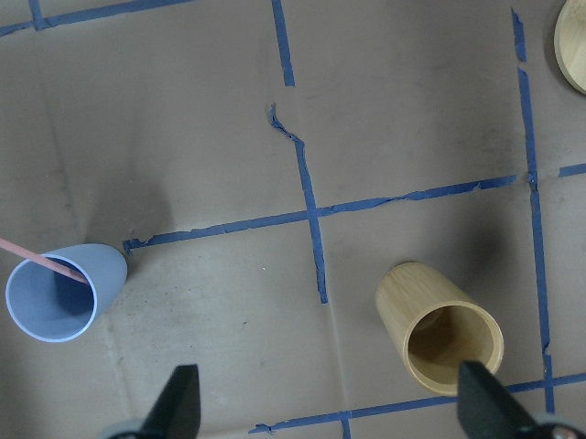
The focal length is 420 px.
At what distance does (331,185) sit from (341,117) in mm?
71

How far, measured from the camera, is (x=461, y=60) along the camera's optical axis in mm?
430

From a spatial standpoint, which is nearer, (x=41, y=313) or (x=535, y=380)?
(x=41, y=313)

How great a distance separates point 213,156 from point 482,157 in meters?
0.282

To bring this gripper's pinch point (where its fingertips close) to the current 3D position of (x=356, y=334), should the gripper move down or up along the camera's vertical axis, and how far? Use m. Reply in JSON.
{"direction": "down", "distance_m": 0.072}

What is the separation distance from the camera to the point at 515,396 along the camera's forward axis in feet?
1.598

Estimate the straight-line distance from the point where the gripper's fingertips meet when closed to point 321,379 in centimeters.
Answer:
34.7

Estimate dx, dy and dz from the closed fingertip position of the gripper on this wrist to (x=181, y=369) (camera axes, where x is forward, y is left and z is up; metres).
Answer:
(-0.020, 0.049, 0.010)

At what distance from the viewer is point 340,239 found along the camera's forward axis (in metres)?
0.458

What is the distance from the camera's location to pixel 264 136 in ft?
1.449

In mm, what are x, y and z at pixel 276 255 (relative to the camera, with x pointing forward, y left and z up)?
(461, 24, -43)

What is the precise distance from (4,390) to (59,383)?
66 millimetres

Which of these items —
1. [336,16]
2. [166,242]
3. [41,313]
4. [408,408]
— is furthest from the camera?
[408,408]

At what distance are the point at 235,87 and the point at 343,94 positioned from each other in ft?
0.365

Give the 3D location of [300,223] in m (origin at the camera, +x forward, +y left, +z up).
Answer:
(0.455, -0.002, -0.008)

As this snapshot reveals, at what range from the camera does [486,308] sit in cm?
47.0

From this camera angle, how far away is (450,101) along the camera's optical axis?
1.430 ft

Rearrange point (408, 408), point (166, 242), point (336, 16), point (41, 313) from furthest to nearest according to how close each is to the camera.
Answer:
point (408, 408)
point (166, 242)
point (336, 16)
point (41, 313)

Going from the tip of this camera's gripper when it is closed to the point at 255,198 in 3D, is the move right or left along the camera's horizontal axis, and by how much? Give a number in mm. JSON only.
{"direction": "left", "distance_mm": 57}

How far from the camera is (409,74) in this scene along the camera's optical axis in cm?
43.2

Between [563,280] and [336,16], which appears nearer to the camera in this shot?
[336,16]

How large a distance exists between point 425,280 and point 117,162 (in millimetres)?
335

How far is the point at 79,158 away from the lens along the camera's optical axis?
0.446 metres

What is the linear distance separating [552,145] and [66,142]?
0.510 meters

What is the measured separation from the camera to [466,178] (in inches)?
17.63

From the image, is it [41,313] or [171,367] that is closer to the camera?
[41,313]

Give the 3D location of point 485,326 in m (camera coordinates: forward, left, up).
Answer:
(0.353, -0.156, -0.092)
